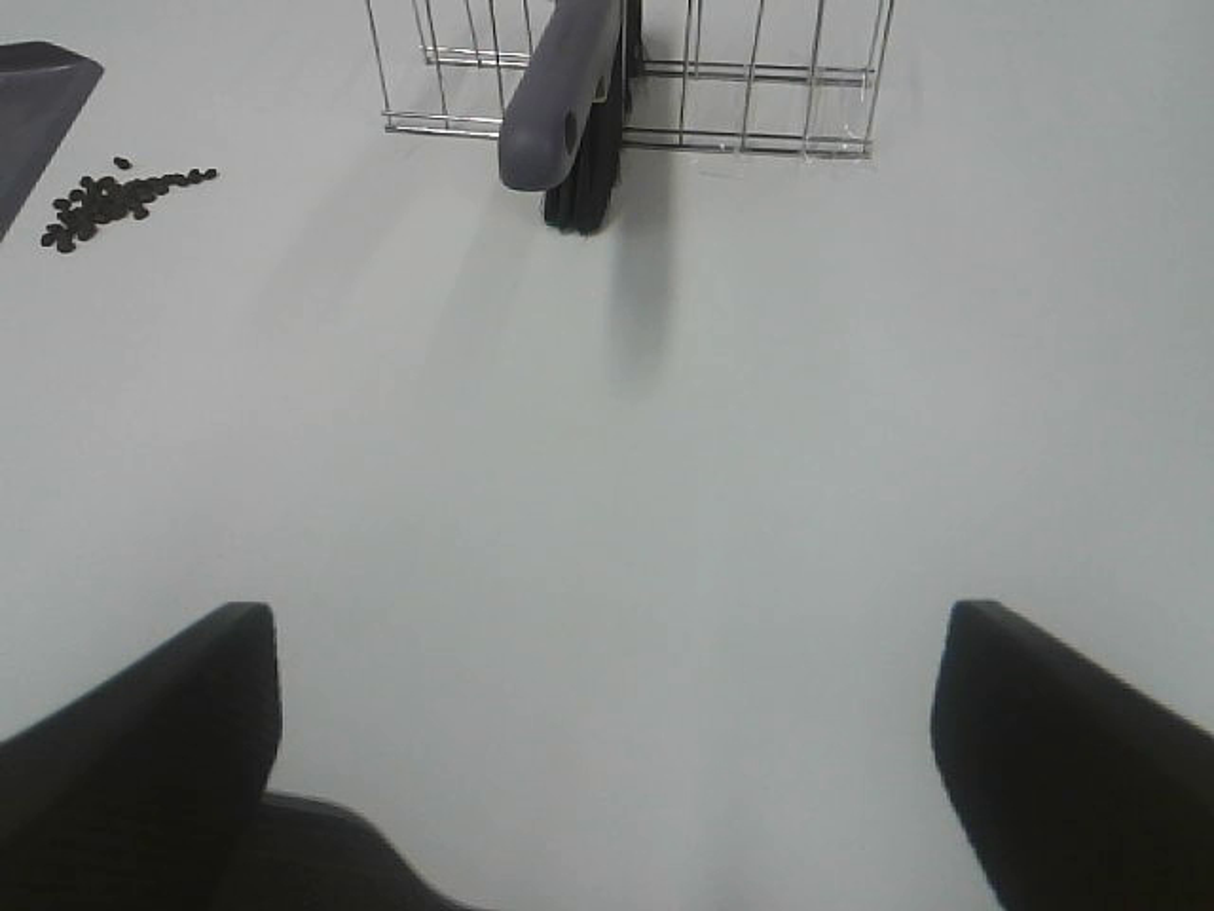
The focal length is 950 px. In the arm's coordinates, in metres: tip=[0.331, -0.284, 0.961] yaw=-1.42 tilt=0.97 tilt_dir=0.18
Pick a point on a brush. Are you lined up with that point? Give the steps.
Brush: at (571, 93)
Where the gripper would land, going straight down: below the image
Gap right in the image ≈ -0.013 m
Gap up in the image ≈ 0.278 m
Image right, in the arm's axes = (cos(yaw), sin(yaw)) = (cos(-1.42), sin(-1.42)) = (0.150, -0.989)
Image up, in the arm's axes = (-sin(yaw), cos(yaw)) = (0.989, 0.150)
Move = gap right · image right + gap up · image up = -0.013 · (0.150, -0.989) + 0.278 · (0.989, 0.150) = (0.273, 0.055) m
Goal = tip + move = (0.331, -0.284) + (0.273, 0.055) = (0.604, -0.229) m
Distance to move = √(0.273² + 0.055²) = 0.278 m
Lined up (within 0.02 m)? 0.278 ≥ 0.02, so no
